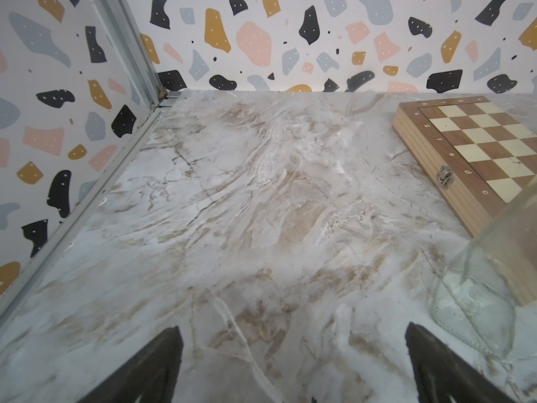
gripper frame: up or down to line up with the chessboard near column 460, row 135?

up

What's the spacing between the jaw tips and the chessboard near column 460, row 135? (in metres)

0.274 m

